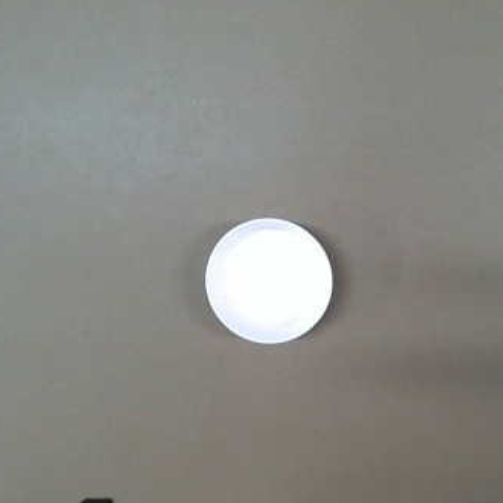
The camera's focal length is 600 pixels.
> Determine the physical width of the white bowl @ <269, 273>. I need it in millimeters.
123mm
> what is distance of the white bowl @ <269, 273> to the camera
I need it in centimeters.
60.1cm
